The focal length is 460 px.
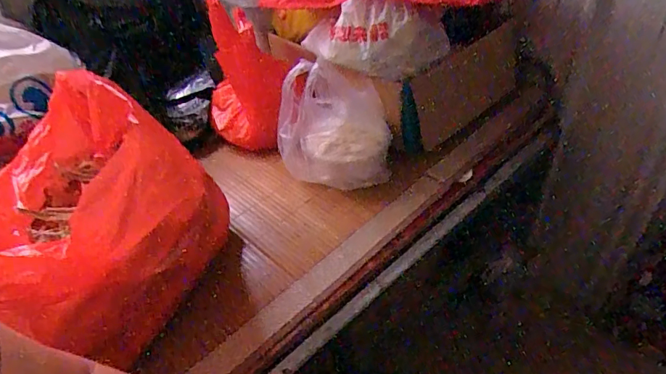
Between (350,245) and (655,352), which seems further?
(655,352)

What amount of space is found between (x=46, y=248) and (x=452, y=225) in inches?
22.05

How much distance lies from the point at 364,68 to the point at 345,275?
1.070 feet

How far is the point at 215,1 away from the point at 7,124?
0.425 meters

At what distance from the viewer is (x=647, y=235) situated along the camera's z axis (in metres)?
0.866

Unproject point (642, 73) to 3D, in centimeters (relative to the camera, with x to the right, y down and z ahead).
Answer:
(51.4, -18.9, 75.8)

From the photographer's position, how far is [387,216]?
73.6cm

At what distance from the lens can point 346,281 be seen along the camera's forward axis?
0.661m

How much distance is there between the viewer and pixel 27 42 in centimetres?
83.1

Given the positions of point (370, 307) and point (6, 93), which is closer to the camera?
point (370, 307)

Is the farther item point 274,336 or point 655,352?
point 655,352

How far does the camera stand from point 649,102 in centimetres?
77.6

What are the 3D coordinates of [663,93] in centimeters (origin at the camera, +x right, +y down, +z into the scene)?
(54.8, -15.5, 75.7)

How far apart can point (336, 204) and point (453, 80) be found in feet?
0.913

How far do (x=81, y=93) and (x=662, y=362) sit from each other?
1155 millimetres

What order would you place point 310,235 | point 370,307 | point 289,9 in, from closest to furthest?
1. point 370,307
2. point 310,235
3. point 289,9

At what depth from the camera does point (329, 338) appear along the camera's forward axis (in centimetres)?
63.4

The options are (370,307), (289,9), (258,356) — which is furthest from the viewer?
(289,9)

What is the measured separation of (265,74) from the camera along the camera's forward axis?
0.959m

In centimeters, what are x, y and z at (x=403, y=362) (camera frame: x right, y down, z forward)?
(10.2, 25.2, 65.5)

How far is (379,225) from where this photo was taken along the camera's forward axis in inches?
28.59

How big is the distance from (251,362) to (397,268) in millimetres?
250

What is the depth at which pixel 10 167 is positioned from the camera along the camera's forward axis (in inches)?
24.64
